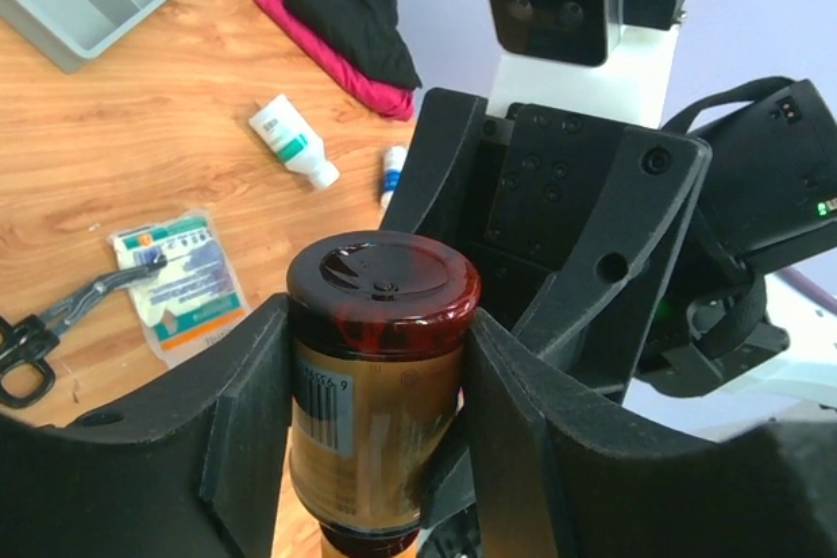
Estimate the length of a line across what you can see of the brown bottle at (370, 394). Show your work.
Real size ≈ 3.6 cm
Edge pixels: (294, 394), (456, 394)
Apparent size = 456 − 294 = 162 px
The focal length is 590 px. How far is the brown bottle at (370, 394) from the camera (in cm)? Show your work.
Depth = focal length × real size ÷ apparent size = 590 × 3.6 ÷ 162 = 13.1 cm
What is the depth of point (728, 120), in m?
0.230
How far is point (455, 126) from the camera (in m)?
0.196
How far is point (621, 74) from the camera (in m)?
0.189
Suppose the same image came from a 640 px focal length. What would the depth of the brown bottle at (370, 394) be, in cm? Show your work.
Depth = focal length × real size ÷ apparent size = 640 × 3.6 ÷ 162 = 14.2 cm
